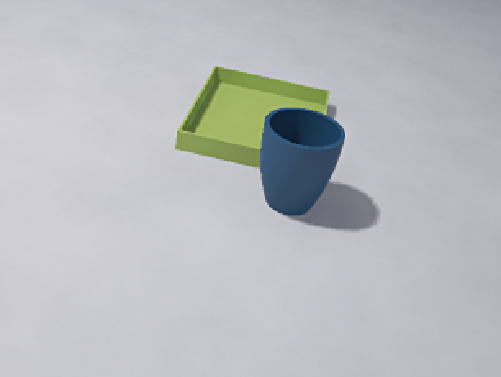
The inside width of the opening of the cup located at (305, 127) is 4.0 cm.
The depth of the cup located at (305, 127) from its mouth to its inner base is 4.8 cm.
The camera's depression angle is 34 degrees.
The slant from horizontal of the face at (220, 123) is 0 degrees.
